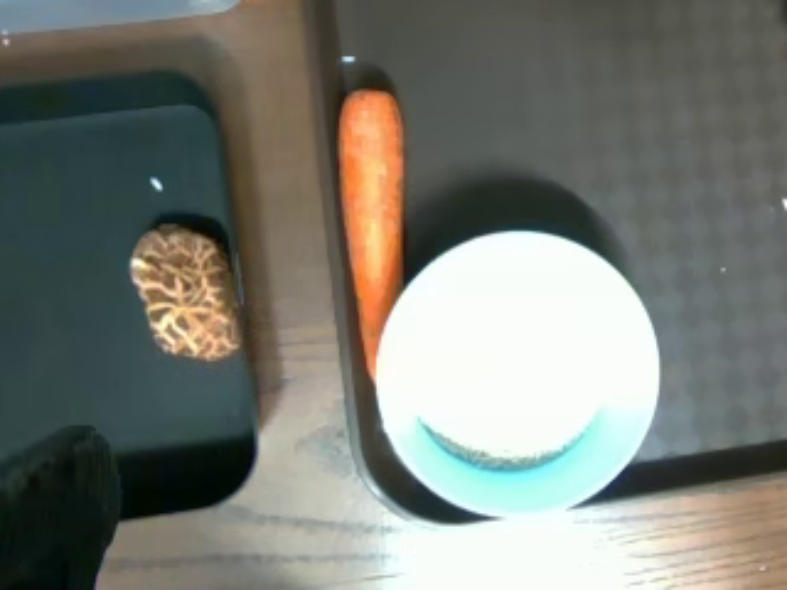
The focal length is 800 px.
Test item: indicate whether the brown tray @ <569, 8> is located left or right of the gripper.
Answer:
From what I can see, right.
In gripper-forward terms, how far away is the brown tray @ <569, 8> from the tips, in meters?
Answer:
Around 0.324 m to go.
